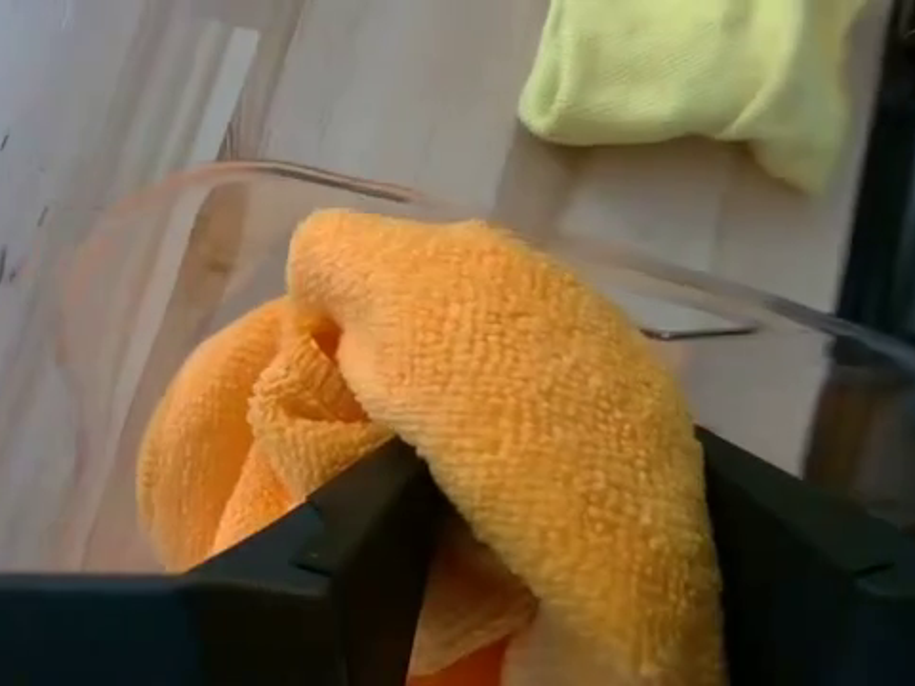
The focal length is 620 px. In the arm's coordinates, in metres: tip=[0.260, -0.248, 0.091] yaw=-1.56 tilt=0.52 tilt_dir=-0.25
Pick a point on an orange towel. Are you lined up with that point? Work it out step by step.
Orange towel: at (502, 382)
Where the gripper would land: (562, 455)
Error right in the image ≈ -0.014 m
Error up in the image ≈ 0.010 m
Image right, in the arm's axes = (cos(yaw), sin(yaw)) = (cos(-1.56), sin(-1.56)) = (0.011, -1.000)
Image up, in the arm's axes = (-sin(yaw), cos(yaw)) = (1.000, 0.011)
Move = error right × image right + error up × image up = -0.014 × (0.011, -1.000) + 0.010 × (1.000, 0.011) = (0.010, 0.014) m
Goal = tip + move = (0.260, -0.248) + (0.010, 0.014) = (0.270, -0.234) m
Distance to move = √(0.010² + 0.014²) = 0.017 m
Lined up (within 0.02 m)? 0.017 < 0.02, so yes
